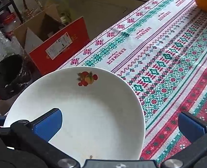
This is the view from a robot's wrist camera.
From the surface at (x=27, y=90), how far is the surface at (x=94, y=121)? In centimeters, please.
They're about 10.5 centimeters apart.

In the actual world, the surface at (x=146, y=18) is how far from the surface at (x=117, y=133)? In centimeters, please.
I get 23.3 centimeters.

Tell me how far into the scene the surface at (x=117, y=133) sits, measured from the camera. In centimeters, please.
It's 20.2 centimeters away.

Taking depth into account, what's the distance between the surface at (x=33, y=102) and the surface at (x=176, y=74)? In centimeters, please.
Looks like 20.9 centimeters.

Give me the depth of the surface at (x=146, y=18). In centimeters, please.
Around 32.9 centimeters.

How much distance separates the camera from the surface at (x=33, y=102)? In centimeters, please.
It's roughly 24.5 centimeters from the lens.

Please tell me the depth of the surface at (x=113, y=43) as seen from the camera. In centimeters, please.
Somewhere near 31.0 centimeters.

